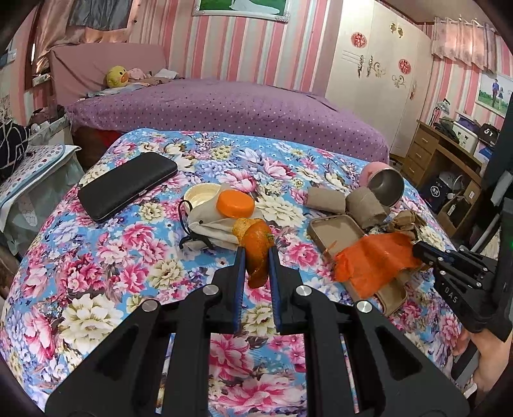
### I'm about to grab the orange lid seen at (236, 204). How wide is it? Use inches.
Around 1.5 inches across.

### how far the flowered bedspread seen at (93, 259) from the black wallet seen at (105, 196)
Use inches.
About 3.7 inches.

